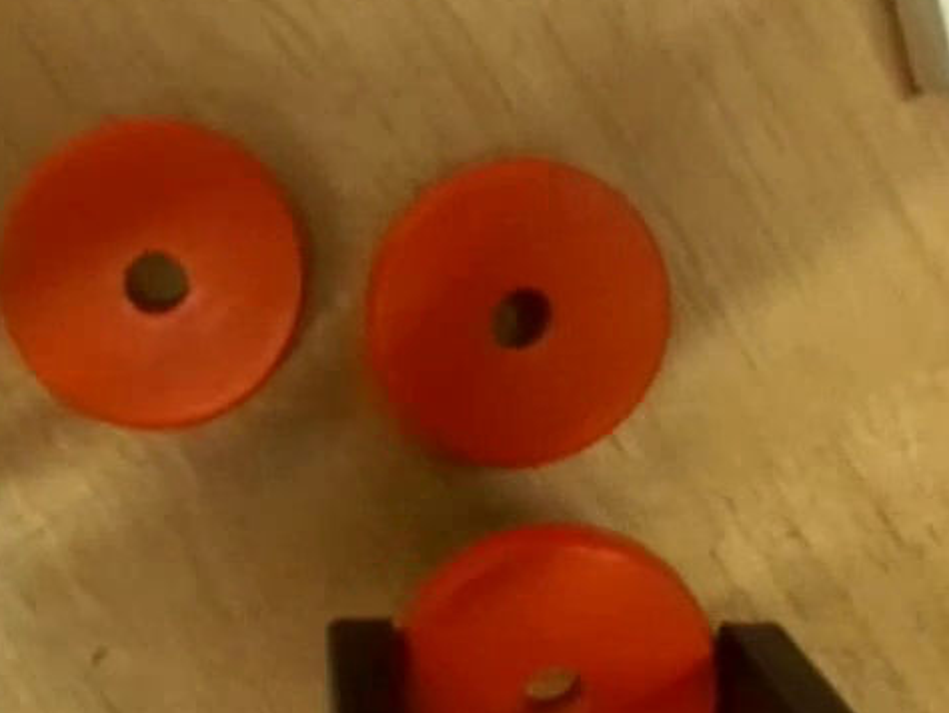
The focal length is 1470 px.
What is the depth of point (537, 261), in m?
0.17
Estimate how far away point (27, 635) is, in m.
0.19
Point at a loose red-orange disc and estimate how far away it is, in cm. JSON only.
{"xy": [515, 393], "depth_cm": 17.6}
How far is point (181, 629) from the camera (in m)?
0.19
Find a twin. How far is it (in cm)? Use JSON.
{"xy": [151, 365], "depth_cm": 17.3}
